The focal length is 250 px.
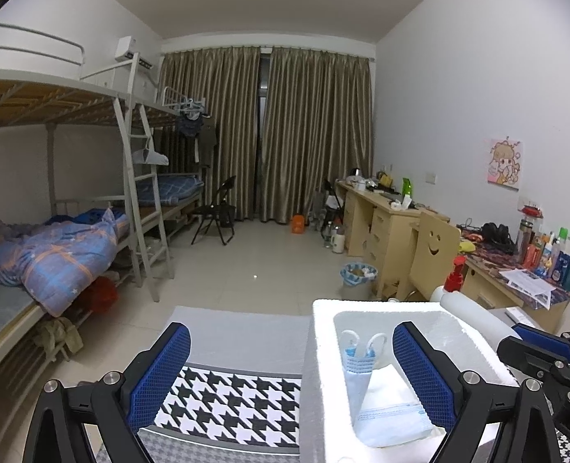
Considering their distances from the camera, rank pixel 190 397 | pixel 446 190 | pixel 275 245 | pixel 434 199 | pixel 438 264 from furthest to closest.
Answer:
pixel 275 245
pixel 434 199
pixel 446 190
pixel 438 264
pixel 190 397

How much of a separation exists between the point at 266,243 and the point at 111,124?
2.40 m

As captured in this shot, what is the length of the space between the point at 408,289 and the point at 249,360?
1.35 m

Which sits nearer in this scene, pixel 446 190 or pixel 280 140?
pixel 446 190

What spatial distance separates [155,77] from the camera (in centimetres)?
311.1

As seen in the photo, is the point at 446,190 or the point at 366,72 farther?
the point at 366,72

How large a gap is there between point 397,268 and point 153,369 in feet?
6.42

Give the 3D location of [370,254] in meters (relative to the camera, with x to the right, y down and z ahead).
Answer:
(0.751, 0.192, 2.137)

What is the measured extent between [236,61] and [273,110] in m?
1.03

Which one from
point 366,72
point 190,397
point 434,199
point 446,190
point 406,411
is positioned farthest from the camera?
point 366,72

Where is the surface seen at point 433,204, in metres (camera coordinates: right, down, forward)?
(1.335, -0.268, 2.007)

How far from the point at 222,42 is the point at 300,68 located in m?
1.32

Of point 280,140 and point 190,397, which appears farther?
point 280,140

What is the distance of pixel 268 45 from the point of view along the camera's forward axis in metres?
3.12

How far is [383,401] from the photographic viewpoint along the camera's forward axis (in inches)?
7.66

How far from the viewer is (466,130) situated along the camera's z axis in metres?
1.49

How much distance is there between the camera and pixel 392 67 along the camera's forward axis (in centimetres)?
269.3

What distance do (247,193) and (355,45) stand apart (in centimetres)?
299.8

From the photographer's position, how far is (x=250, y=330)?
0.42m

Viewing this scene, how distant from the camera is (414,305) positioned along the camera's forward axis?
24.2 centimetres

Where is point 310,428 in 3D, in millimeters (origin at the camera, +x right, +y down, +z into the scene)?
(20, 154, 155)

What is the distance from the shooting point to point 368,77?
326.7 centimetres

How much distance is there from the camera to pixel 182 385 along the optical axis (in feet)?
0.94
